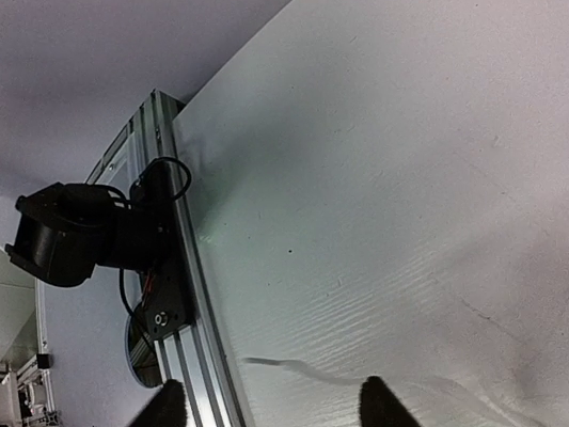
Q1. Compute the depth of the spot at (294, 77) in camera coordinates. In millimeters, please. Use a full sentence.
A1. Relative to the camera, the spot at (294, 77) sits at a depth of 324 millimeters.

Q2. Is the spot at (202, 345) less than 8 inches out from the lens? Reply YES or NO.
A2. NO

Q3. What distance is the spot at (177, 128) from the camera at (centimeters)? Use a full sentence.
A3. Looking through the camera, the spot at (177, 128) is about 43.2 centimeters away.

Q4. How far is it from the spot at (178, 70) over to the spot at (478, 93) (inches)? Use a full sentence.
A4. The spot at (178, 70) and the spot at (478, 93) sit about 13.6 inches from each other.

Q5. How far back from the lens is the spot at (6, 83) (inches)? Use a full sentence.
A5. The spot at (6, 83) sits 13.2 inches from the camera.

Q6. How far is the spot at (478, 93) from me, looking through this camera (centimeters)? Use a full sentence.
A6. In camera coordinates, the spot at (478, 93) has a depth of 21.3 centimeters.

